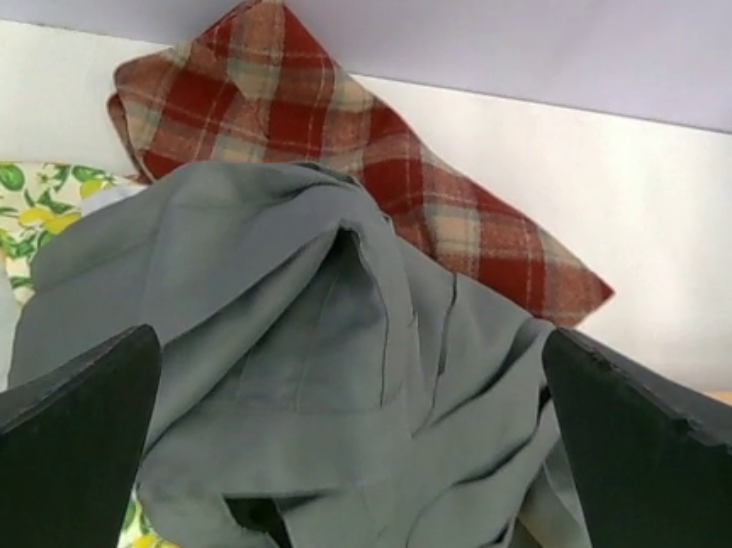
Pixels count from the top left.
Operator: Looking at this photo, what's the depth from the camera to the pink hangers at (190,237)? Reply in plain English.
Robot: I can't spot any pink hangers.
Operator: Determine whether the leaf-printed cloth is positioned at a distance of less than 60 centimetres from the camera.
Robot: yes
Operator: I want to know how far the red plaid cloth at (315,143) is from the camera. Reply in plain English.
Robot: The camera is 58.1 centimetres from the red plaid cloth at (315,143).
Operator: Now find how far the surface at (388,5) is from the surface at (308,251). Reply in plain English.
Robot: 34.7 centimetres or so.
